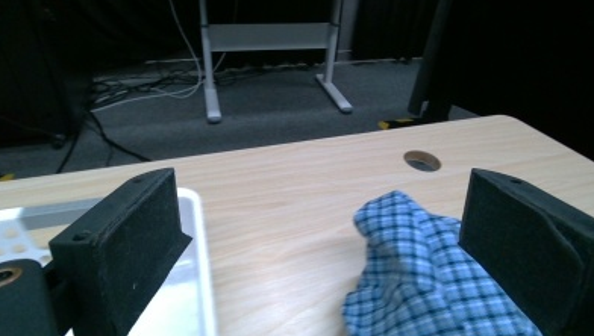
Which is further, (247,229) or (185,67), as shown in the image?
(185,67)

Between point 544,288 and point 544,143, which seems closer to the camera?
point 544,288

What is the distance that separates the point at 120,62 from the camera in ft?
6.542

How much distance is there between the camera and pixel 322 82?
2.136 metres

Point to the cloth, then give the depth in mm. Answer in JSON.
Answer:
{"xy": [428, 289], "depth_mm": 193}

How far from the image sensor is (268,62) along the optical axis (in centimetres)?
231.4

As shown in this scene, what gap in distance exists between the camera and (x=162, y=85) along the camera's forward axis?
203.3 cm

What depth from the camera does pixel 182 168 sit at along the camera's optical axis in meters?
0.402

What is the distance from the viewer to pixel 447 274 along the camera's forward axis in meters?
0.205

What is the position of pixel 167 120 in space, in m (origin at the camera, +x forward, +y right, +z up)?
(1.703, -0.676, 0.249)

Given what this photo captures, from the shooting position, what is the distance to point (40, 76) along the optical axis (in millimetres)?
1270

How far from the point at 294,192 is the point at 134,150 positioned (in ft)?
4.350

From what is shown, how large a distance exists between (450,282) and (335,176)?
8.76 inches

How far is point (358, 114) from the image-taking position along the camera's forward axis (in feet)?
6.162

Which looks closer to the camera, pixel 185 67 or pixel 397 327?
pixel 397 327

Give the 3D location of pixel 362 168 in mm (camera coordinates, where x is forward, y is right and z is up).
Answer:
(430, 86, -1)

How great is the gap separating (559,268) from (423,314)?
0.460ft

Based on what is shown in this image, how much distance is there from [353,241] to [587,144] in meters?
0.956
